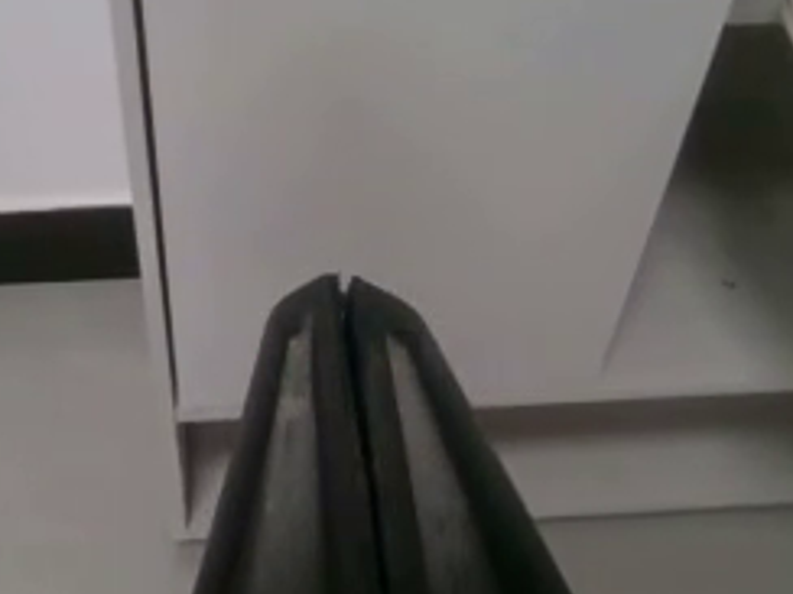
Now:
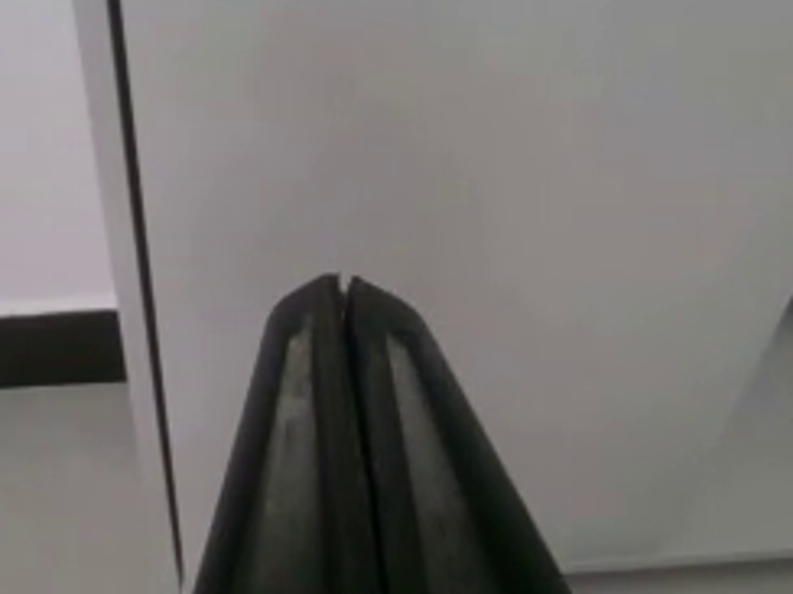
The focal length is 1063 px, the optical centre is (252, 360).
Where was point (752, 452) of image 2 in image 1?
[684, 310]
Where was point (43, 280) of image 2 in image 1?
[57, 177]
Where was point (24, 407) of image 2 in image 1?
[37, 298]
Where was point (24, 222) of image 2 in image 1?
[41, 120]
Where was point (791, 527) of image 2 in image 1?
[716, 369]
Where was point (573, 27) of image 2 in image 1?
out of view
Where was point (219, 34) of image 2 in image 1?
out of view
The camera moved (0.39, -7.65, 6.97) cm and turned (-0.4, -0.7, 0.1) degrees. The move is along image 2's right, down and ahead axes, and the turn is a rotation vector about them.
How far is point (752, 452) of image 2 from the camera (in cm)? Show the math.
In image 1: (684, 310)
Lens distortion: small
Corrected for the turn = (684, 310) rotated by (0.4, 0.7, -0.1) degrees = (699, 302)
Disparity in y = 302 - 452 = -150 px
Pixels from centre = 302 - 360 = -58 px
Depth = (focal length * move down - pixels from centre * move ahead) / disparity = (1063 * (-7.65) - (-58) * 6.97) / (-150) = (-8131.95 - (-404.26)) / (-150) = -7727.69 / (-150) = 51.5 cm
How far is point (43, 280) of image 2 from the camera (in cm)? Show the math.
In image 1: (57, 177)
Lens distortion: small
Corrected for the turn = (57, 177) rotated by (0.4, 0.7, -0.1) degrees = (70, 170)
Disparity in y = 170 - 280 = -110 px
Pixels from centre = 170 - 360 = -190 px
Depth = (focal length * move down - pixels from centre * move ahead) / disparity = (1063 * (-7.65) - (-190) * 6.97) / (-110) = (-8131.95 - (-1324.3)) / (-110) = -6807.65 / (-110) = 61.9 cm
